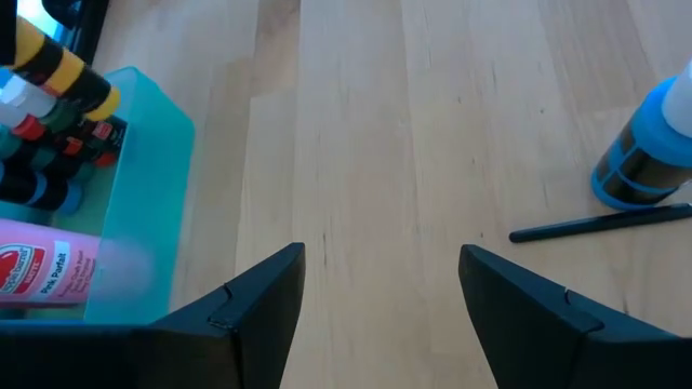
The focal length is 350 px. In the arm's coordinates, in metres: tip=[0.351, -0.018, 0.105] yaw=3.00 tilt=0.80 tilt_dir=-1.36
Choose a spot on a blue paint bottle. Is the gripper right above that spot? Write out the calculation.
Blue paint bottle: at (642, 171)
Going straight down, the gripper lands at: (431, 297)
Gap right in the picture ~ 0.100 m
Gap up in the picture ~ 0.042 m
Picture right, in the arm's axes = (cos(yaw), sin(yaw)) = (cos(3.00), sin(3.00)) = (-0.990, 0.141)
Picture up, in the arm's axes = (-sin(yaw), cos(yaw)) = (-0.141, -0.990)
Move = gap right * picture right + gap up * picture up = 0.100 * (-0.990, 0.141) + 0.042 * (-0.141, -0.990) = (-0.105, -0.027) m
Target = tip + move = (0.351, -0.018) + (-0.105, -0.027) = (0.246, -0.045) m
Distance to move = sqrt((-0.105)**2 + (-0.027)**2) = 0.108 m
Lined up (within 0.02 m)? 0.108 >= 0.02, so no
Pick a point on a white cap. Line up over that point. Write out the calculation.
White cap: at (23, 95)
Going straight down, the gripper lands at: (431, 297)
Gap right in the picture ~ -0.281 m
Gap up in the picture ~ 0.152 m
Picture right, in the arm's axes = (cos(yaw), sin(yaw)) = (cos(3.00), sin(3.00)) = (-0.990, 0.141)
Picture up, in the arm's axes = (-sin(yaw), cos(yaw)) = (-0.141, -0.990)
Move = gap right * picture right + gap up * picture up = -0.281 * (-0.990, 0.141) + 0.152 * (-0.141, -0.990) = (0.257, -0.190) m
Target = tip + move = (0.351, -0.018) + (0.257, -0.190) = (0.608, -0.208) m
Distance to move = sqrt(0.257**2 + (-0.190)**2) = 0.320 m
Lined up before moving (within 0.02 m)? 0.320 >= 0.02, so no
